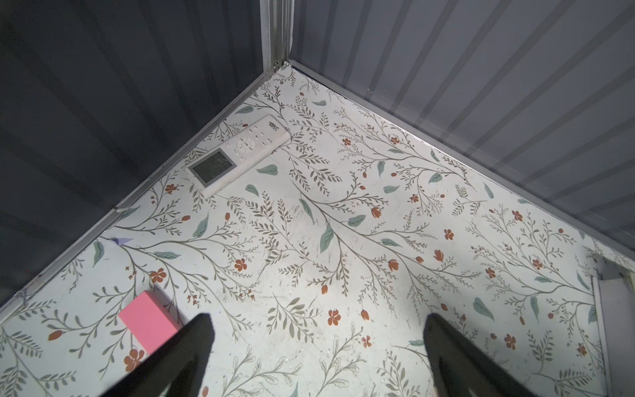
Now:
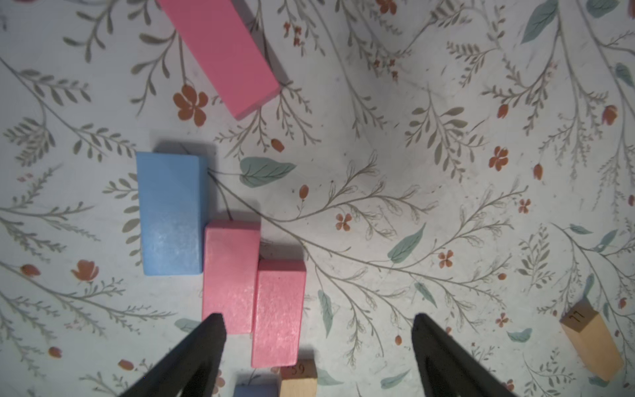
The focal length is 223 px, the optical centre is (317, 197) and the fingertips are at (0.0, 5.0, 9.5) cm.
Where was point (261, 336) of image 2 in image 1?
out of view
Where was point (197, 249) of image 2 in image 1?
out of view
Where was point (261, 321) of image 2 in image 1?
out of view
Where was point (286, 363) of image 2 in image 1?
out of view
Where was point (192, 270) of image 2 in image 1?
out of view
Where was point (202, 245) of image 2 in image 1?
out of view
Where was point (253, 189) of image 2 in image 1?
out of view
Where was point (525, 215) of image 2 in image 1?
[371, 348]
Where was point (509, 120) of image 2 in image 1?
[331, 292]
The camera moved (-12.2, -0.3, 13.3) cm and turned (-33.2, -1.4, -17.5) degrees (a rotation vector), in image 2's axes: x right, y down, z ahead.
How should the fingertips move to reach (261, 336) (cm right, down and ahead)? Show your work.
In image 1: out of view, so can't triangulate
Depth by eye ≈ 13.6 cm
Right of the camera ≈ -3.4 cm
Down from the camera ≈ 8.0 cm
Offset = (right, down, depth) − fingertips = (-3.4, 8.0, 13.6) − (0.0, 5.0, 9.5) = (-3.4, 3.0, 4.1) cm
Between the fingers? no
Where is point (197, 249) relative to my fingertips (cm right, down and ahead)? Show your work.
In image 1: out of view, so can't triangulate
Depth by eye ≈ 12.1 cm
Right of the camera = (x − centre x) × depth / focal length = (197 − 317) × 12.1 / 223 = -6.5 cm
Down from the camera = (y − centre y) × depth / focal length = (249 − 197) × 12.1 / 223 = 2.8 cm
Offset = (right, down, depth) − fingertips = (-6.5, 2.8, 12.1) − (0.0, 5.0, 9.5) = (-6.5, -2.2, 2.6) cm
Between the fingers? no
